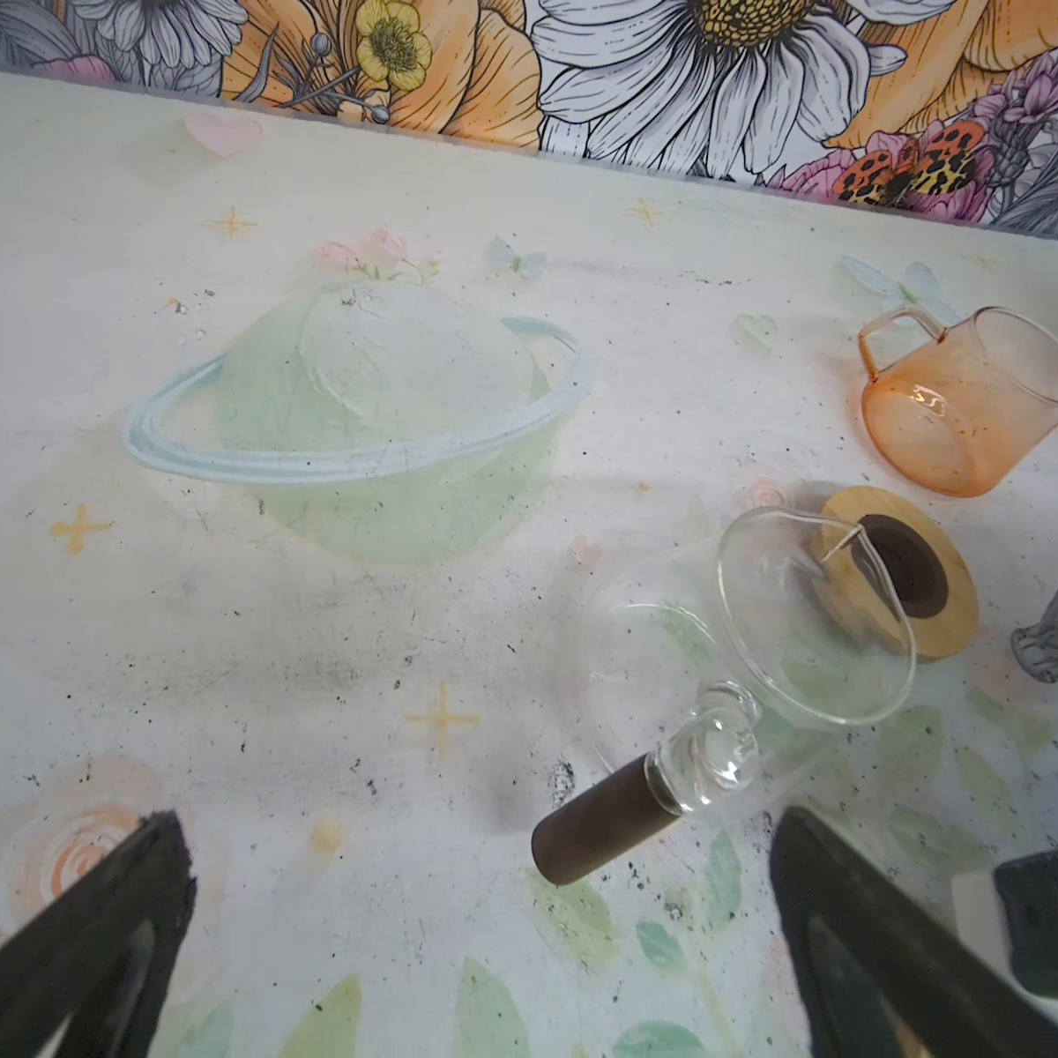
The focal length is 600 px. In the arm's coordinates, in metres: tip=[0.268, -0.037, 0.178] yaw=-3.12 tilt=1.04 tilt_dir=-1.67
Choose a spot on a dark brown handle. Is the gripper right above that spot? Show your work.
Dark brown handle: pixel (619, 813)
Going straight down, the gripper lands at: (392, 889)
Offset right in the picture ≈ 0.066 m
Offset up in the picture ≈ 0.018 m
Picture right, in the arm's axes = (cos(yaw), sin(yaw)) = (cos(-3.12), sin(-3.12)) = (-1.000, -0.022)
Picture up, in the arm's axes = (-sin(yaw), cos(yaw)) = (0.022, -1.000)
Move = offset right · picture right + offset up · picture up = 0.066 · (-1.000, -0.022) + 0.018 · (0.022, -1.000) = (-0.066, -0.019) m
Goal = tip + move = (0.268, -0.037) + (-0.066, -0.019) = (0.202, -0.056) m
Length of the move = √((-0.066)² + (-0.019)²) = 0.069 m
Lined up (within 0.02 m)? 0.069 ≥ 0.02, so no
